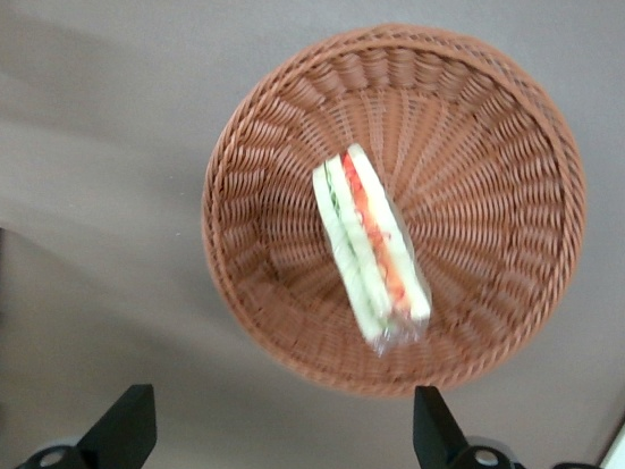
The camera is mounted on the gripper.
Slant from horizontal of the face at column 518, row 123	67 degrees
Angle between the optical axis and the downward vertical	15 degrees
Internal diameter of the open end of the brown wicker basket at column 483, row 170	273 mm
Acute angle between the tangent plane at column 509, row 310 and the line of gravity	29 degrees
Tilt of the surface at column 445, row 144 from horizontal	6 degrees
